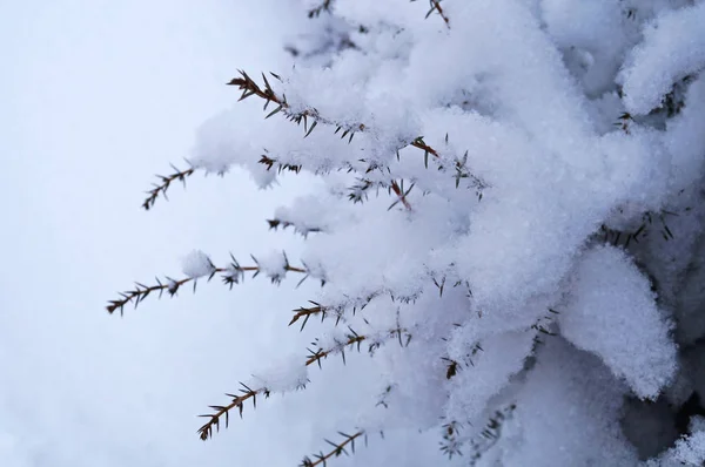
the clump of snow @ [619, 320] real width ... 49 mm
the clump of snow @ [619, 320] → the conifer branch @ [176, 284] length ... 247 mm
the clump of snow @ [619, 320] observed depth ... 382 mm
the clump of snow @ [619, 320] overall length ... 84 mm
range to the conifer branch @ [176, 284] ... 410 mm
